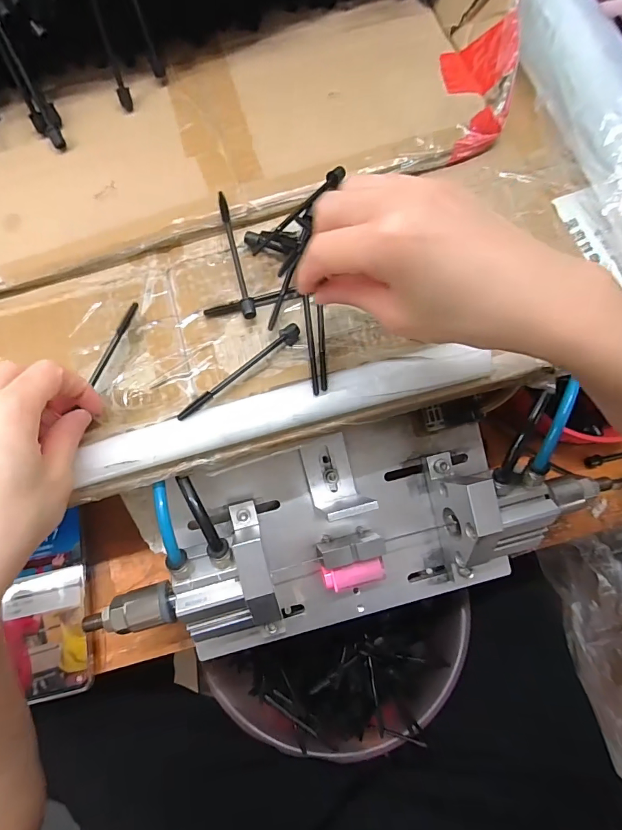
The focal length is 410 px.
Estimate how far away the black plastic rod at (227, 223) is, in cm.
28.8
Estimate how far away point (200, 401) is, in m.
0.262
